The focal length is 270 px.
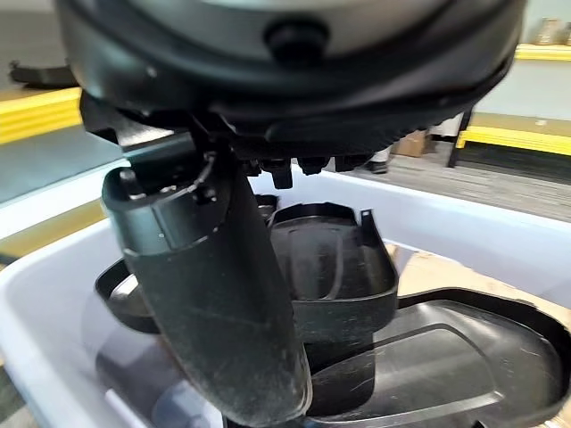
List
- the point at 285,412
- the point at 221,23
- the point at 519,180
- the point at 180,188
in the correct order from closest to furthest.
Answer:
1. the point at 221,23
2. the point at 180,188
3. the point at 285,412
4. the point at 519,180

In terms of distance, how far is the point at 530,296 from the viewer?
277 millimetres

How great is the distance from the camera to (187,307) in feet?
0.245

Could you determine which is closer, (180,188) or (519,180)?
(180,188)

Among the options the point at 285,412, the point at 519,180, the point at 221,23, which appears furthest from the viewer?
the point at 519,180

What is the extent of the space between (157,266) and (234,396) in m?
0.055

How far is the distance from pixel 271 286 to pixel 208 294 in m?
0.020

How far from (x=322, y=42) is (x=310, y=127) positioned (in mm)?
18

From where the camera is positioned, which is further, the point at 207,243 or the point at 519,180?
the point at 519,180

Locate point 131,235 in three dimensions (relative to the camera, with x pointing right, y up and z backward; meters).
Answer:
(-0.037, -0.003, -0.065)

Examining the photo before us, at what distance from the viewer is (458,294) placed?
10.10 inches

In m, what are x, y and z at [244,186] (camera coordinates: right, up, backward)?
(-0.012, 0.010, -0.077)

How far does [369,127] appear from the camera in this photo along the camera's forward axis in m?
0.061

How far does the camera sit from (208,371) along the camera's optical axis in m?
0.084

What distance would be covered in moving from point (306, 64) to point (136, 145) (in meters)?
0.041

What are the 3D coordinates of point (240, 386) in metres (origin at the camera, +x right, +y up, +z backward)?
(-0.014, -0.054, -0.090)

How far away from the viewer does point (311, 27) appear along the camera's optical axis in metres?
0.044

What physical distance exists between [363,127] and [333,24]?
0.023 metres

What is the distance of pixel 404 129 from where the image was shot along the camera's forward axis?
0.064 meters

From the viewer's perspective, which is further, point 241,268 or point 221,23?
point 241,268

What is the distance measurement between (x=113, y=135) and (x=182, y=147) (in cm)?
1.7

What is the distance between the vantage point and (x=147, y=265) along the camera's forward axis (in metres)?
0.069

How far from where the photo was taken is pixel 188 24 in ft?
0.141
